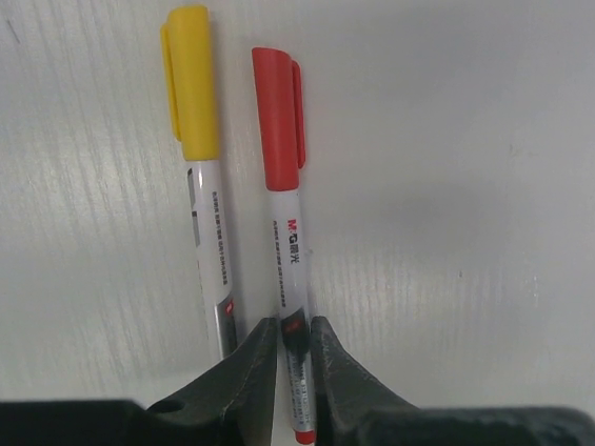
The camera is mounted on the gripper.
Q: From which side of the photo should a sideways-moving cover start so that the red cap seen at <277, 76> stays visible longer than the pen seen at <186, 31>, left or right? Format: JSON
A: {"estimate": "left"}
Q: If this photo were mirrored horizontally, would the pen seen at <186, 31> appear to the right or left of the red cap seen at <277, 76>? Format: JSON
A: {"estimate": "right"}
